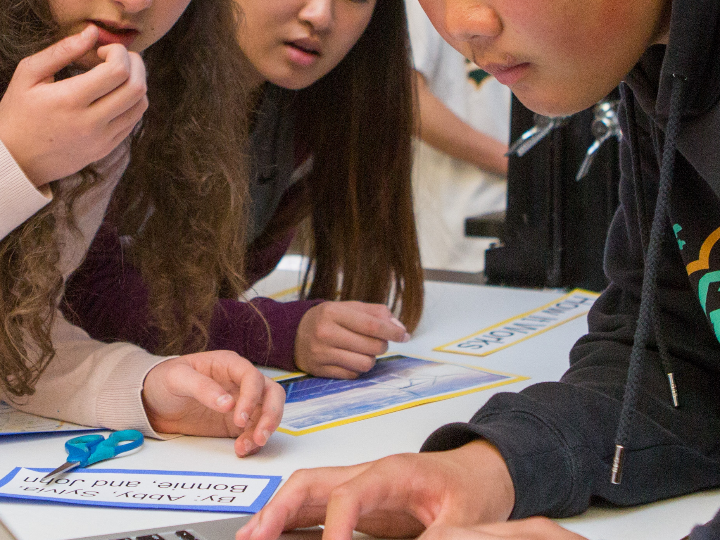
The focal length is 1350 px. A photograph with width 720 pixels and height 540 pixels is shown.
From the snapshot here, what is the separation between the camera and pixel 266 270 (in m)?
1.85

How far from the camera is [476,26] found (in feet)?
2.92

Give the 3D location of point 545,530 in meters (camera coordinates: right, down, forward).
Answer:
(0.10, 0.14, 0.74)

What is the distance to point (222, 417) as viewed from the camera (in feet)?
3.84

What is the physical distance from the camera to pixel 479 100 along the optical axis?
301 cm

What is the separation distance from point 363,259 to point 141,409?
574 mm

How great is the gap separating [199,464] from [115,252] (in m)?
0.45

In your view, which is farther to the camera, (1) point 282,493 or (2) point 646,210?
(2) point 646,210

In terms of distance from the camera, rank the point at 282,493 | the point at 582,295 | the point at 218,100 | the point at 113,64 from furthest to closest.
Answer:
the point at 582,295 > the point at 218,100 > the point at 113,64 > the point at 282,493

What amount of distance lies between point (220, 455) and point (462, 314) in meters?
0.65

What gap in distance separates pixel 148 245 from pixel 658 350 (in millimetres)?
568

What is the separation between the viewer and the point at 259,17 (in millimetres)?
1737

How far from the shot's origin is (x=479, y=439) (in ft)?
3.20

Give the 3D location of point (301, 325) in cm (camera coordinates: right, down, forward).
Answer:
(-6, 6, 147)

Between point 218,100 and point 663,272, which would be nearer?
point 663,272

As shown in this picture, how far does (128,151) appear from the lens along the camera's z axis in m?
1.39

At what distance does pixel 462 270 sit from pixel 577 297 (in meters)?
0.82

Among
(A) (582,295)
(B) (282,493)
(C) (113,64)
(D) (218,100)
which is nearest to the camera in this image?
(B) (282,493)

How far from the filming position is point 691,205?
1073mm

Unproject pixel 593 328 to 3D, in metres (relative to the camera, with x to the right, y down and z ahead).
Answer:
(0.21, 0.05, 1.20)

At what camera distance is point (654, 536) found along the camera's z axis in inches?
36.8

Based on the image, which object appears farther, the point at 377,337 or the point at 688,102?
the point at 377,337

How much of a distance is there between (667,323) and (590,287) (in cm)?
75
